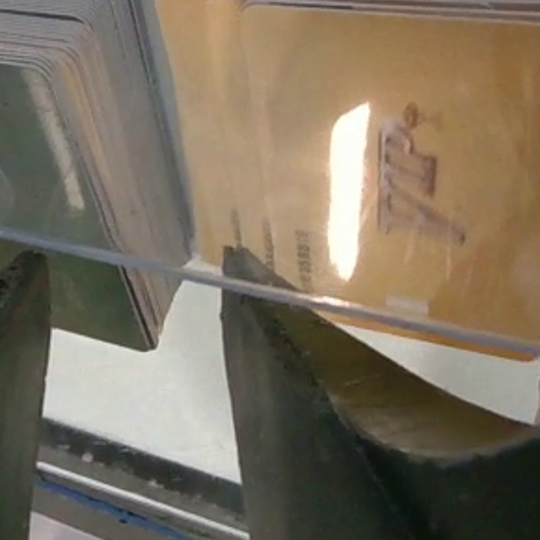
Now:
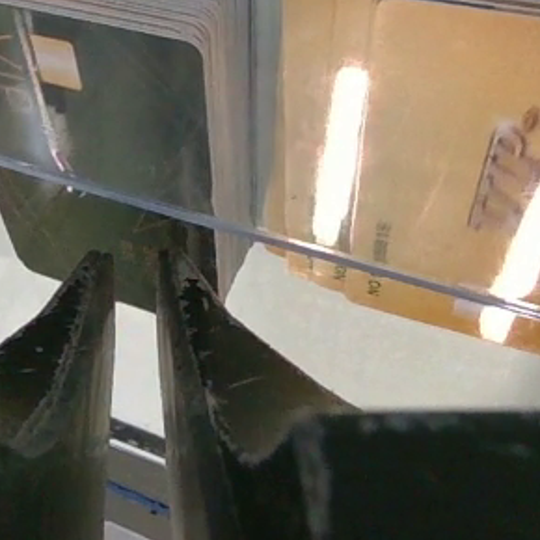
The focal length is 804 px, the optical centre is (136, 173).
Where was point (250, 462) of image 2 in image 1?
on the gripper
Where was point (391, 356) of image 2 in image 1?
hidden
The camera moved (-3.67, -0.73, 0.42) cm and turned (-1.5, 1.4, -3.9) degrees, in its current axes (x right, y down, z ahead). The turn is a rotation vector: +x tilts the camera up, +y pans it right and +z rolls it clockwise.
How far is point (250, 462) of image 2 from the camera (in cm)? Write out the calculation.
Same point in image 1: it moves with the camera, so can't triangulate
Depth by eye ≈ 4.3 cm
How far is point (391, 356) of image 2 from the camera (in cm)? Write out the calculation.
Same point in image 1: hidden, so can't triangulate
Depth by eye ≈ 21.9 cm
